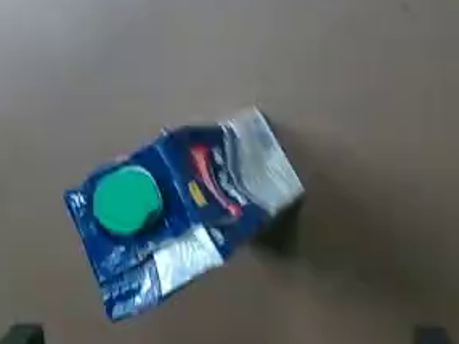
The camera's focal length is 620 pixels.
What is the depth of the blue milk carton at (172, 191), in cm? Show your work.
Actual size ≈ 7.1 cm
Opposite edges: (145, 144), (215, 268)
Size in pixels = √((215 − 145)² + (268 − 144)²) = 142 px
Depth = focal length × actual size ÷ size in pixels = 620 × 7.1 ÷ 142 = 31.0 cm
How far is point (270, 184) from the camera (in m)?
0.43
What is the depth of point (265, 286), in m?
0.50
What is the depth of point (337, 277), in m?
0.49
